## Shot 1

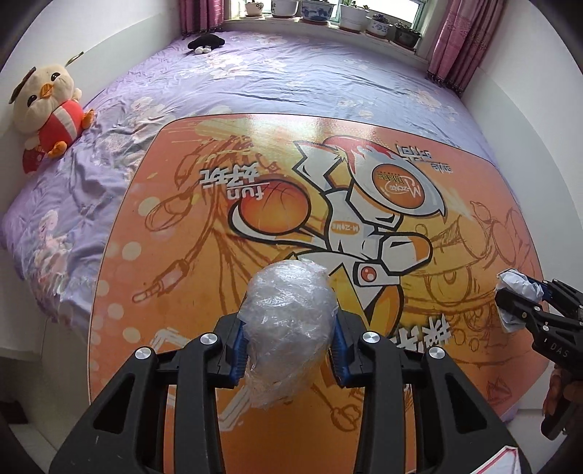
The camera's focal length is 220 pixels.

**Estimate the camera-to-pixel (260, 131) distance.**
about 0.230 metres

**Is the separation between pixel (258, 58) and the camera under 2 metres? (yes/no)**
yes

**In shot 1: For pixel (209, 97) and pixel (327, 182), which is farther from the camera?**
pixel (209, 97)

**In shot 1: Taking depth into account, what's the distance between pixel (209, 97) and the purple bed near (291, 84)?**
about 0.337 metres

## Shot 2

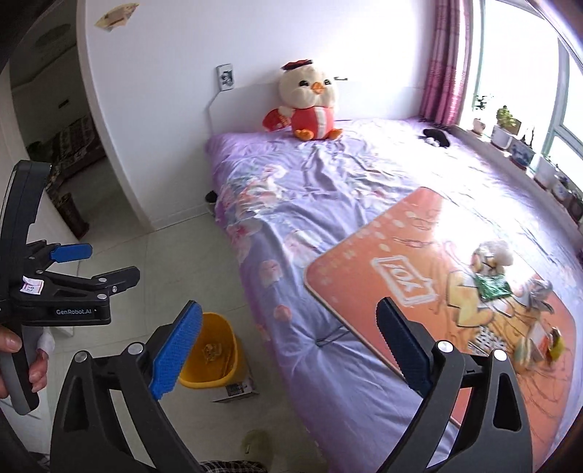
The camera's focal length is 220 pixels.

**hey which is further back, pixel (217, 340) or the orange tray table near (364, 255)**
pixel (217, 340)

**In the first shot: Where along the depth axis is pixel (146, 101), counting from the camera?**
about 0.643 metres

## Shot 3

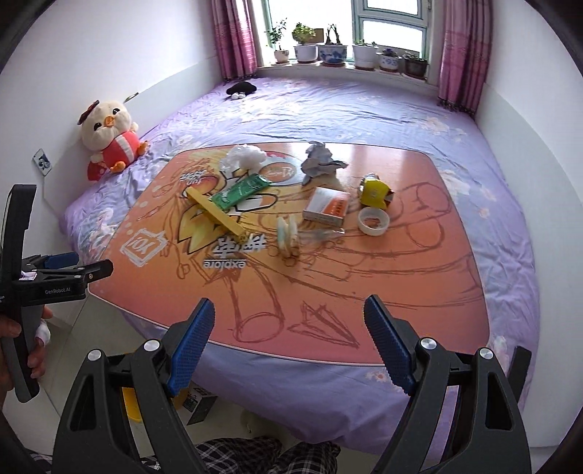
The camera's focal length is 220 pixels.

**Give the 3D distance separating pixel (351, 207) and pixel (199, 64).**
about 1.923 metres

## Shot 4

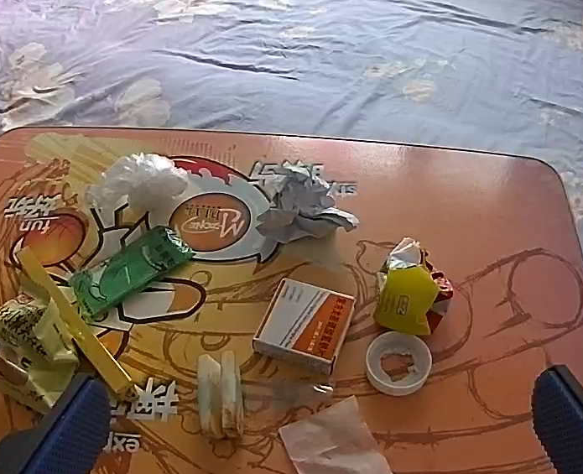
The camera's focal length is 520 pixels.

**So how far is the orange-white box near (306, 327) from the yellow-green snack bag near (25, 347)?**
about 0.180 metres

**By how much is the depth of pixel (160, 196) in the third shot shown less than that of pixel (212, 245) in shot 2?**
0.937 metres

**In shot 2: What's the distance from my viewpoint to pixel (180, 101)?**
about 0.931 metres

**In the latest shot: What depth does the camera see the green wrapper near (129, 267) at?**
about 0.359 metres

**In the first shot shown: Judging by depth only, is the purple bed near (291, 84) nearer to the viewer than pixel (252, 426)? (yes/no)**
no

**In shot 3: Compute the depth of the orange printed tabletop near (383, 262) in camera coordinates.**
about 0.236 metres

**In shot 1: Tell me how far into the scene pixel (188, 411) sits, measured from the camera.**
about 0.043 metres

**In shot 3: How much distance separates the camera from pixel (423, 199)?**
about 0.292 metres

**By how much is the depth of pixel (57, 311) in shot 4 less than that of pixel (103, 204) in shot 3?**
0.465 metres

